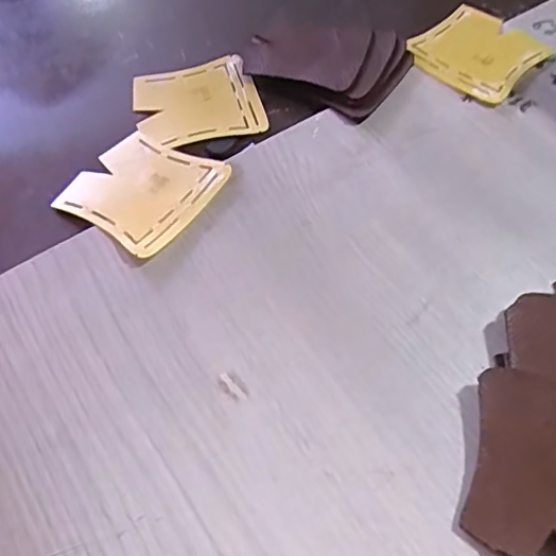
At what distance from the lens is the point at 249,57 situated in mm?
412

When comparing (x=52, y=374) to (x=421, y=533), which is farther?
(x=52, y=374)

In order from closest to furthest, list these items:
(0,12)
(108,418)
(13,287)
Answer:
(108,418), (13,287), (0,12)

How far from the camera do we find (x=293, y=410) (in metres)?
0.278

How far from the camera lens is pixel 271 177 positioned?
13.86 inches

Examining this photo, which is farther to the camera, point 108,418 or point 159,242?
point 159,242

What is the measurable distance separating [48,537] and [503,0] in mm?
476

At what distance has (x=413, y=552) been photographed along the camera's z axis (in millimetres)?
245

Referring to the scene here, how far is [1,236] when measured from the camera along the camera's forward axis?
1.104ft

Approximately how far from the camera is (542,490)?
0.810ft

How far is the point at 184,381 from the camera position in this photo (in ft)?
0.933

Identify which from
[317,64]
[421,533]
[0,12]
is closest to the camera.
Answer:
[421,533]

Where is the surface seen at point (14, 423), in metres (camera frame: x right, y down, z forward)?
(-0.120, 0.067, 0.273)

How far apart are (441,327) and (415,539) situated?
10.2 centimetres

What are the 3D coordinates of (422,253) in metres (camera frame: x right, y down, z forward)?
(0.078, -0.013, 0.325)

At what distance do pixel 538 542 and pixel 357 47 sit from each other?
317 mm

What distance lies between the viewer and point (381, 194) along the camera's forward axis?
0.347 metres

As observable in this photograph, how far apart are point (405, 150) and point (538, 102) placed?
0.333ft

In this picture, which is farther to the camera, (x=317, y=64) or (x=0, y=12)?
(x=0, y=12)

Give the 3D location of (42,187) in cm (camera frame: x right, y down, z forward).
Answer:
(-13.7, -5.3, 35.1)

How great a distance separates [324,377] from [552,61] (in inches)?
11.28

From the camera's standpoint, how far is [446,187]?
0.354 meters
